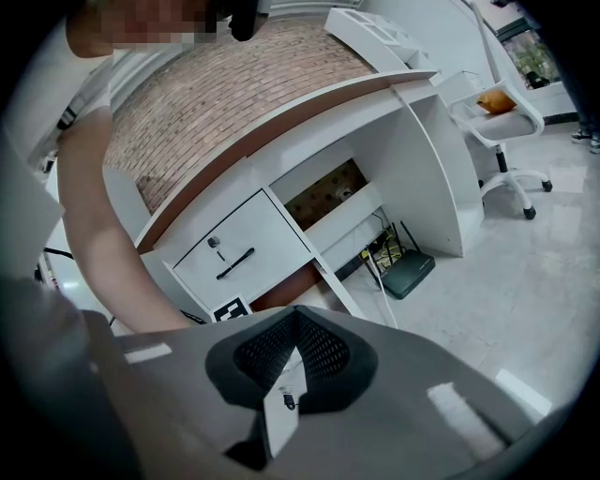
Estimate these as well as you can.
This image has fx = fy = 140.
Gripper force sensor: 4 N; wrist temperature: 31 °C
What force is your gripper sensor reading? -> My gripper force sensor is reading 4 N.
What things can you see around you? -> I can see a white desk with a drawer, a brick-patterned surface, a white chair on wheels, a dark box with antennas on the floor, and a person's arm.
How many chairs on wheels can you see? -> I can see one chair on wheels.
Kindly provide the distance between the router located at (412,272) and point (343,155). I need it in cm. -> ~68.8 centimetres
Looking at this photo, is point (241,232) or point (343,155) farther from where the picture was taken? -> point (343,155)
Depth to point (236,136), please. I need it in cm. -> ~19.9 centimetres
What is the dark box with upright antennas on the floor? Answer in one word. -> Router
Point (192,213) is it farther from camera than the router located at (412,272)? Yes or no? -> no
